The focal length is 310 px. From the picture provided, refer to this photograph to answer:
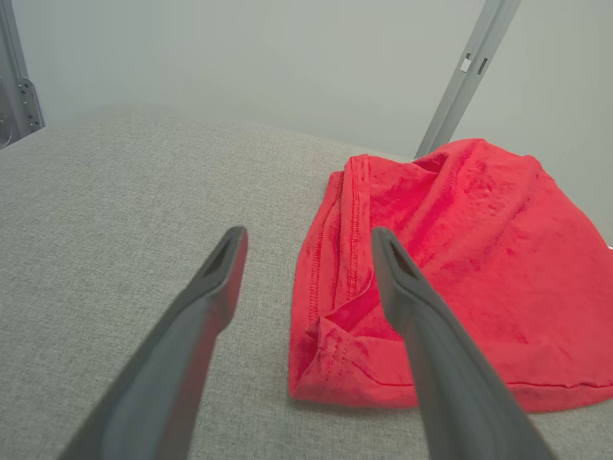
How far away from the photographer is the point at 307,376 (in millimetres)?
143

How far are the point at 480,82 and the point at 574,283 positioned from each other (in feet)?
1.885

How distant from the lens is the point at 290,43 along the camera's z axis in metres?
0.605

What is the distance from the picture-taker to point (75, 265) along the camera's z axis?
188 mm

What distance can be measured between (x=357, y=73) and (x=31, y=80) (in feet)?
2.279

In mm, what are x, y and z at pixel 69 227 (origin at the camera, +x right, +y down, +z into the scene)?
(-162, -2, 209)

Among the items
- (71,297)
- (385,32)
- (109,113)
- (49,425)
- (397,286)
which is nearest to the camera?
(397,286)

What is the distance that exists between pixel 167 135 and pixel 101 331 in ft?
0.759

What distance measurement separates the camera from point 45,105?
26.22 inches

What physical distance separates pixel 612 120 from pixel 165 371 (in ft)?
3.342

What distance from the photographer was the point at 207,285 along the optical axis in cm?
8.2

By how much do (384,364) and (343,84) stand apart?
0.632 metres

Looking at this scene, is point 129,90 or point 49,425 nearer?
point 49,425

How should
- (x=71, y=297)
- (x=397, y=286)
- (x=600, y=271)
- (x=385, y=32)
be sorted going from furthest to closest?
(x=385, y=32)
(x=600, y=271)
(x=71, y=297)
(x=397, y=286)

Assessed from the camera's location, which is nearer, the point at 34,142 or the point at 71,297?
the point at 71,297

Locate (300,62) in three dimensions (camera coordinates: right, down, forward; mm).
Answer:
(-11, -343, 632)

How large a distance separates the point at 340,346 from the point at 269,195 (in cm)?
16.8

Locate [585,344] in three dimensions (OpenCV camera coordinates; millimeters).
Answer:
(189, 77, 210)

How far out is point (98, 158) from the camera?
10.89 inches

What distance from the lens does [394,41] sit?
0.605m

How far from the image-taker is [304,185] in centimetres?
30.8

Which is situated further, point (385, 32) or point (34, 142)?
point (385, 32)

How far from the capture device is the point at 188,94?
2.210 feet
